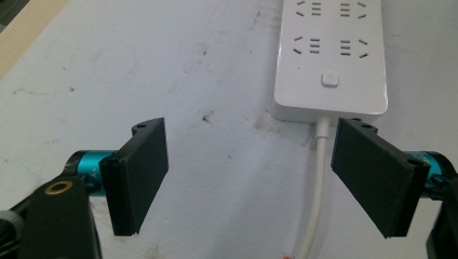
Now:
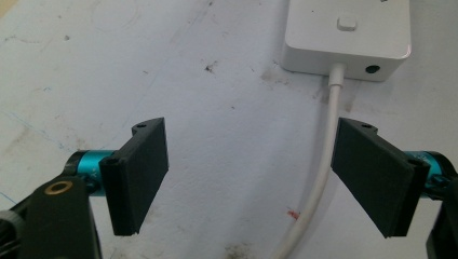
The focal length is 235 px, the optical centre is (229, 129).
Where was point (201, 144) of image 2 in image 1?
[202, 193]
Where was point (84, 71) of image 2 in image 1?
[90, 123]
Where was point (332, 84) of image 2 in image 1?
[318, 136]
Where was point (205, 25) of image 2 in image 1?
[201, 75]
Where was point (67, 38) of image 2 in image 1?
[72, 90]
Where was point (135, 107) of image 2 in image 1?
hidden
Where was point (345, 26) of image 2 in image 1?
[328, 84]
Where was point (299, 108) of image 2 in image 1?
[290, 156]
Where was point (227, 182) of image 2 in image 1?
[227, 230]
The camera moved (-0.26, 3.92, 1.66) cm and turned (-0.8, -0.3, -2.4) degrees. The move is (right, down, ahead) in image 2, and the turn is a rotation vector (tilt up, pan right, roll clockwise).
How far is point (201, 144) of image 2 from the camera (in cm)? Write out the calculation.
Same point in image 1: (202, 193)
Lens distortion: small
Without the rotation = (202, 193) rotated by (0.8, 0.3, 2.4) degrees = (201, 188)
Shift in y = 188 − 144 = 44 px
Pixels from centre = 188 − 129 = 59 px
Depth = (focal length × move down − pixels from centre × move ahead) ÷ shift = (235 × 3.92 − 59 × 1.66) ÷ 44 = (921.2 − 97.94) ÷ 44 = 823.26 ÷ 44 = 18.7 cm
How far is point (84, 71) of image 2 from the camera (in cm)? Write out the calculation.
Same point in image 1: (90, 123)
Lens distortion: small
Without the rotation = (90, 123) rotated by (0.8, 0.3, 2.4) degrees = (92, 114)
Shift in y = 114 − 71 = 43 px
Pixels from centre = 114 − 129 = -15 px
Depth = (focal length × move down − pixels from centre × move ahead) ÷ shift = (235 × 3.92 − (-15) × 1.66) ÷ 43 = (921.2 − (-24.9)) ÷ 43 = 946.1 ÷ 43 = 22.0 cm
